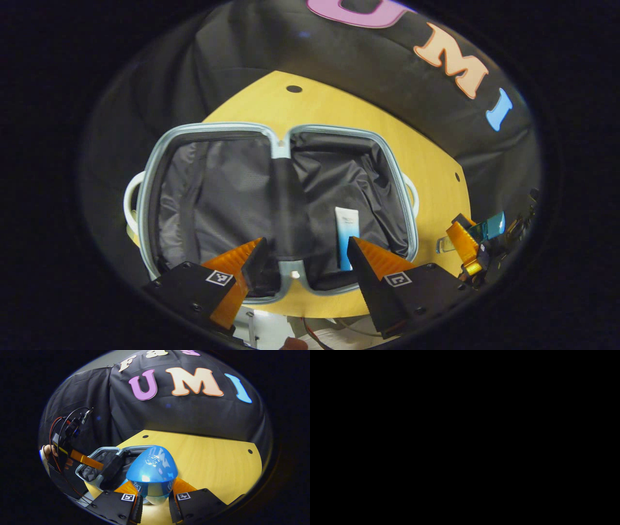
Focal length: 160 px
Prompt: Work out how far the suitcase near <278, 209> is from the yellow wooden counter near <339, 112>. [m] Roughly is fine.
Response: 0.40 m.

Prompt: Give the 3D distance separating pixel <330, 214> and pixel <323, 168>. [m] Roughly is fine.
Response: 0.11 m.

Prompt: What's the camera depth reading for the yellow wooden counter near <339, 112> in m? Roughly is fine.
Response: 0.44 m.

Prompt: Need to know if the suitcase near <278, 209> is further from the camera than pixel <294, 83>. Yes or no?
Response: No.

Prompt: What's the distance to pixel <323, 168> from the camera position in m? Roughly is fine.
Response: 0.31 m.

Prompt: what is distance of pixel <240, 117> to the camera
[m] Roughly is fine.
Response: 0.33 m.

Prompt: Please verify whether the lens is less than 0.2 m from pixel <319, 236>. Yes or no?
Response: No.

